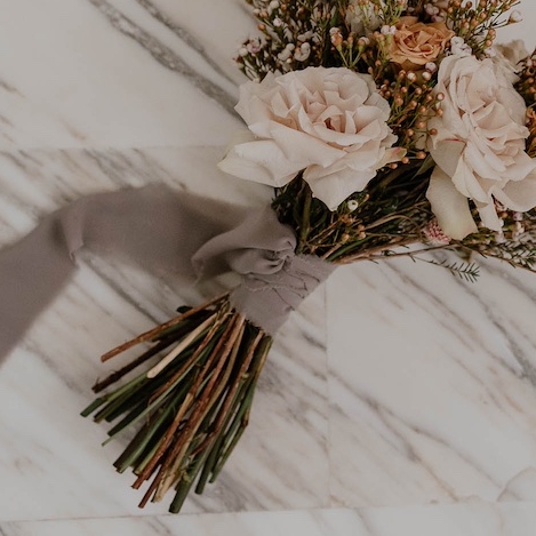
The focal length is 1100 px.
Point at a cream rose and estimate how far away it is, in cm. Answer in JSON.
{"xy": [479, 146], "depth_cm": 54.7}
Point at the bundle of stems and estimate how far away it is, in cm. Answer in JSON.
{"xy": [182, 398], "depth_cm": 64.3}
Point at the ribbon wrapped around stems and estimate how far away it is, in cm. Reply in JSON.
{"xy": [177, 350], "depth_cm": 63.8}
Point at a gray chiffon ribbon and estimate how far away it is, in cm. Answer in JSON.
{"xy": [133, 240], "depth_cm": 66.9}
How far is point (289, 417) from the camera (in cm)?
68.6
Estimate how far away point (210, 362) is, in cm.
63.8
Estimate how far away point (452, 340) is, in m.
0.69
